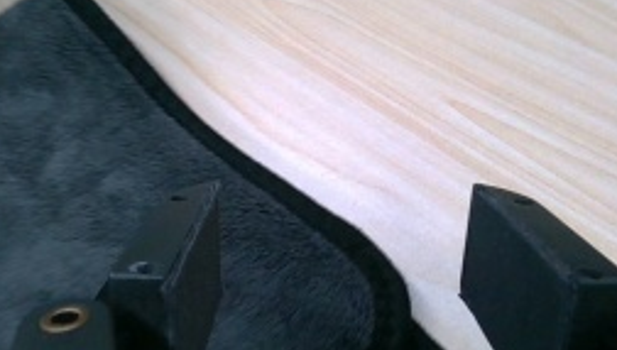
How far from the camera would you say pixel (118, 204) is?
It's 17.1 cm away.
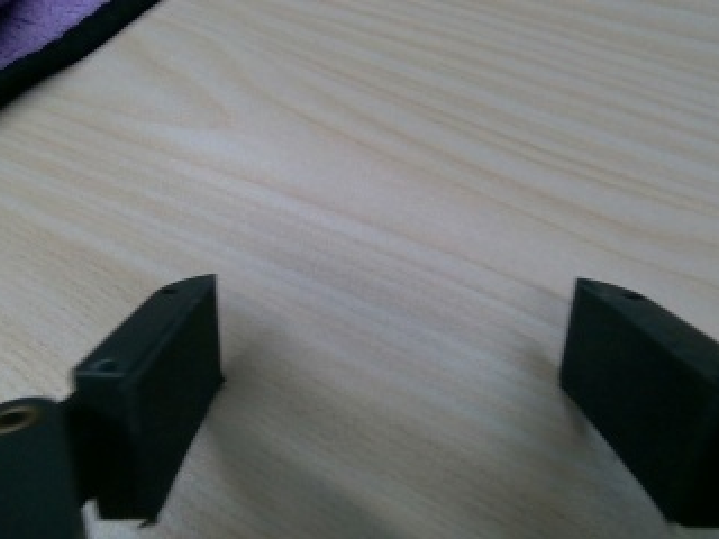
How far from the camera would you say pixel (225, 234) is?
It's 12.3 cm away.
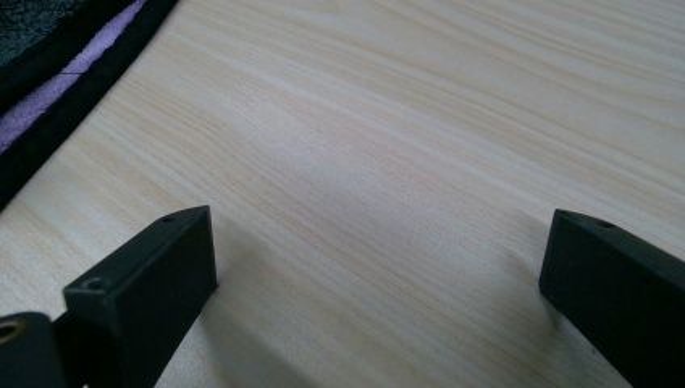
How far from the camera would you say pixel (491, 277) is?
It's 10.1 cm away.
